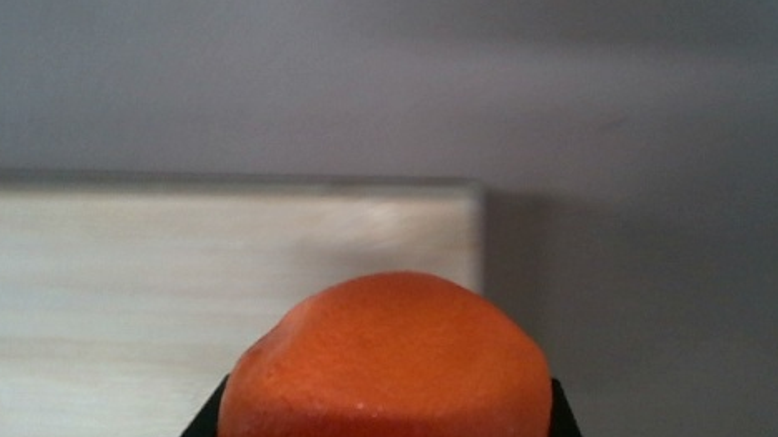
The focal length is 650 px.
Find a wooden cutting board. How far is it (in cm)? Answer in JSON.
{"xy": [73, 316], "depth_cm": 22.6}
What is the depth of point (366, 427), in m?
0.115
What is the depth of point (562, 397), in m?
0.144
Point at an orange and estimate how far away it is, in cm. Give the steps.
Pixel: (384, 421)
Edge pixels: (218, 423), (547, 423)
Size in the image = 547 - 218 = 329 px
Actual size ~ 6.4 cm
Distance = focal length * actual size / size in the image = 650 * 6.4 / 329 = 12.6 cm
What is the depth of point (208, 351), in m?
0.227
